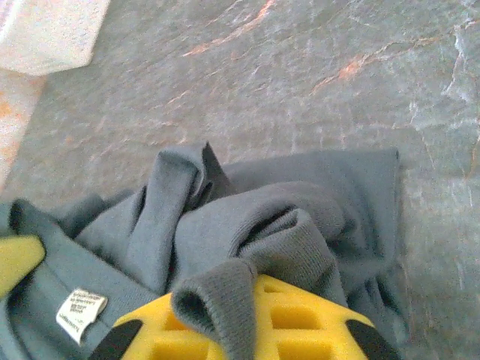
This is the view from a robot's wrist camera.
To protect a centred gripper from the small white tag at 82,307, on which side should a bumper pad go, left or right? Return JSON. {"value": "left"}
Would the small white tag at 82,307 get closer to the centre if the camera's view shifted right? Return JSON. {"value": "no"}
